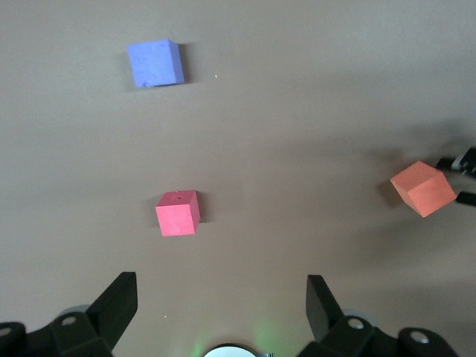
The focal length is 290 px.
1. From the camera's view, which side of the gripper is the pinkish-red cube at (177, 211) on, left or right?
left
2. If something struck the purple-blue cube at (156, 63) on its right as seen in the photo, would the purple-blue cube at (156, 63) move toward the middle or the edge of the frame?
the edge
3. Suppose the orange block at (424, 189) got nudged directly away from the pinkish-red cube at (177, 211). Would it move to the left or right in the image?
right
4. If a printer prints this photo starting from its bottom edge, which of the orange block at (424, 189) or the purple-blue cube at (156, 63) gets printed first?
the orange block
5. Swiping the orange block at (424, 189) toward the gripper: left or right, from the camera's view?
left
